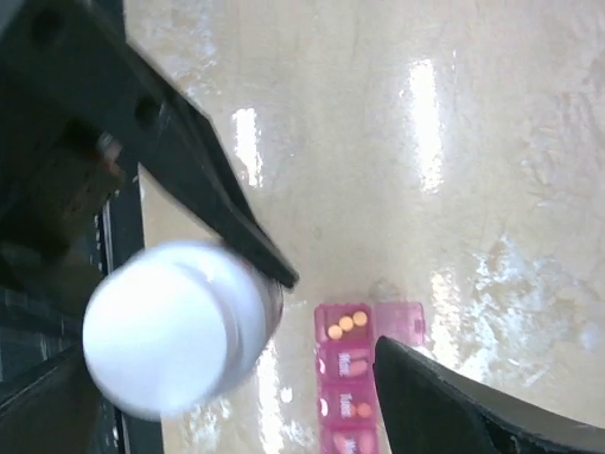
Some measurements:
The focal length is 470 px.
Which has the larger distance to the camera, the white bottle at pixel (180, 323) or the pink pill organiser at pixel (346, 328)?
the pink pill organiser
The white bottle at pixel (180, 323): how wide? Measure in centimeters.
approx. 4.6 centimeters
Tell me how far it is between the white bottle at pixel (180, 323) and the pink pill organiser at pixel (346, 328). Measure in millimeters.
approx. 227 millimeters
